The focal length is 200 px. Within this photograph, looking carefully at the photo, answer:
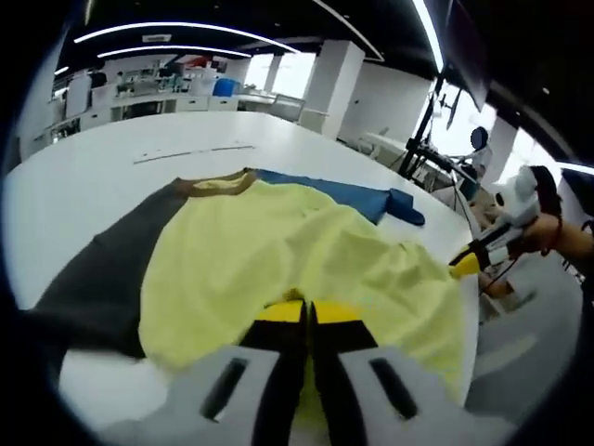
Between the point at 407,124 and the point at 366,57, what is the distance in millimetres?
2229

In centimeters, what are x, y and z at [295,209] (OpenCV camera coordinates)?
(-1.4, -1.1, 26.5)

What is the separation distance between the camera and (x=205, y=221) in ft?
0.641

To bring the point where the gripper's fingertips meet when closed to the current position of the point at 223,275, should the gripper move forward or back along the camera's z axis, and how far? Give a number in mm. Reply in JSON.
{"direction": "forward", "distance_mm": 27}

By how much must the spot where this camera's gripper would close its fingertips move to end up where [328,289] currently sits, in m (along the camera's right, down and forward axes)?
(0.023, 0.016, 0.049)

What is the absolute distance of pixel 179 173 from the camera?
26.7 centimetres

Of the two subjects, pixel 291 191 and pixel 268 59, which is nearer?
pixel 291 191

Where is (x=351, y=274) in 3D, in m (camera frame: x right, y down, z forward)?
(0.047, 0.059, 0.196)

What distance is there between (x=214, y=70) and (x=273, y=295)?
8.739ft

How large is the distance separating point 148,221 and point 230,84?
8.584ft

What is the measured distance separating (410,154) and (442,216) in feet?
1.503

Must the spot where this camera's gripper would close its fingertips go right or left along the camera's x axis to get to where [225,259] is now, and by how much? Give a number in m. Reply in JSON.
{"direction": "left", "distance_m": 0.071}

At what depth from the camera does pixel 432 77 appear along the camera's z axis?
10.029ft

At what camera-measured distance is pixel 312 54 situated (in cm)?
421.7

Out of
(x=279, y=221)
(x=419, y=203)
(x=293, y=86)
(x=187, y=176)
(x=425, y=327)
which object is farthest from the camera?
(x=293, y=86)

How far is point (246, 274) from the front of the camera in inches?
6.29

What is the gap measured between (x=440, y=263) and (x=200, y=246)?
0.330 m

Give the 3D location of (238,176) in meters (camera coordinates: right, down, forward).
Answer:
(-0.111, -0.068, 0.300)

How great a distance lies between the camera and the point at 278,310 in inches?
3.94

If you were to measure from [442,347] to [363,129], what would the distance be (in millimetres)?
5325

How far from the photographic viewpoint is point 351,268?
0.662 feet

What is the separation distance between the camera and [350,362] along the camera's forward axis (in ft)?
0.185

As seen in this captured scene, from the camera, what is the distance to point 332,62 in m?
3.390

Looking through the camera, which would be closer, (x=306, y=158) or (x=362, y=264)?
(x=362, y=264)

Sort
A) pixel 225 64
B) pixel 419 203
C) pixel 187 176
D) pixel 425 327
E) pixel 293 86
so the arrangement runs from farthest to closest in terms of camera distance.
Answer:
1. pixel 293 86
2. pixel 225 64
3. pixel 419 203
4. pixel 187 176
5. pixel 425 327

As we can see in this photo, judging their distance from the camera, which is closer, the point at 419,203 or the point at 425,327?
the point at 425,327

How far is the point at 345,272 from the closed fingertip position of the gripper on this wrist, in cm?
8.5
